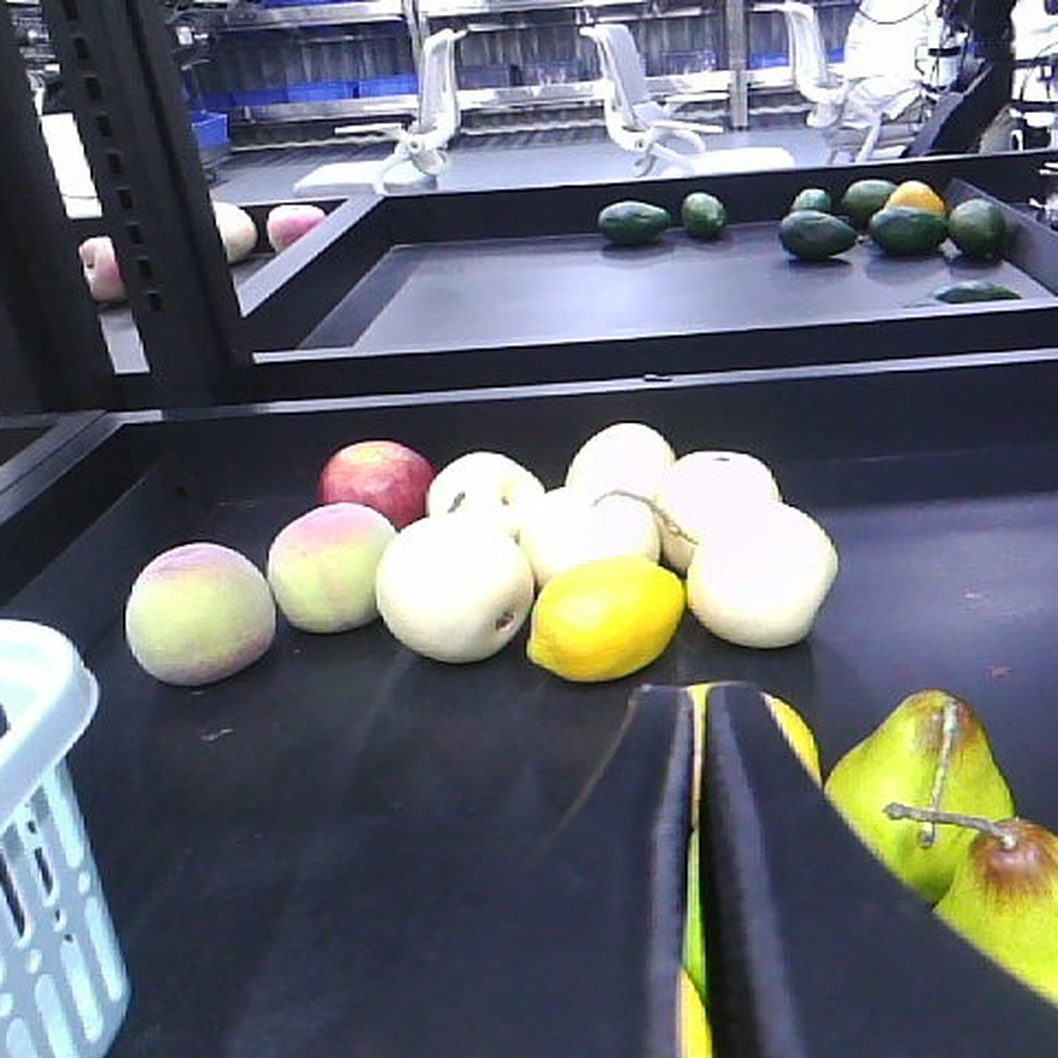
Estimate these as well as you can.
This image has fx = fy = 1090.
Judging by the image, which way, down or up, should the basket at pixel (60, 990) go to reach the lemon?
up
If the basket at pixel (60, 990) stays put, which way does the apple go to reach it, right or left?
left
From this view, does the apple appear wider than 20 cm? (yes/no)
no
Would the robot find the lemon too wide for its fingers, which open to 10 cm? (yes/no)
no
